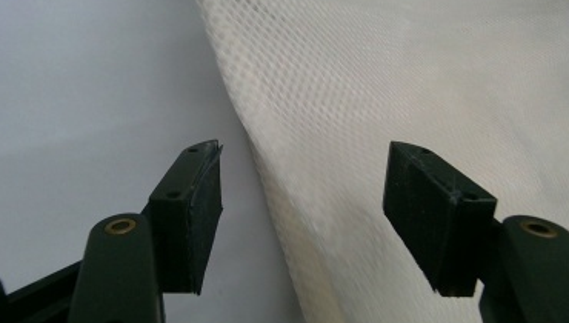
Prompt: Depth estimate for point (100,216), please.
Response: Point (100,216) sits about 15.0 cm away.

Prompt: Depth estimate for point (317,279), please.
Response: Point (317,279) sits about 14.6 cm away.

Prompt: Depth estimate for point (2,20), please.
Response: Point (2,20) sits about 16.6 cm away.

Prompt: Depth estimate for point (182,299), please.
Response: Point (182,299) sits about 15.2 cm away.

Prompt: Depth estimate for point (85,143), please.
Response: Point (85,143) sits about 15.9 cm away.

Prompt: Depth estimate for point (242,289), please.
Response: Point (242,289) sits about 16.3 cm away.

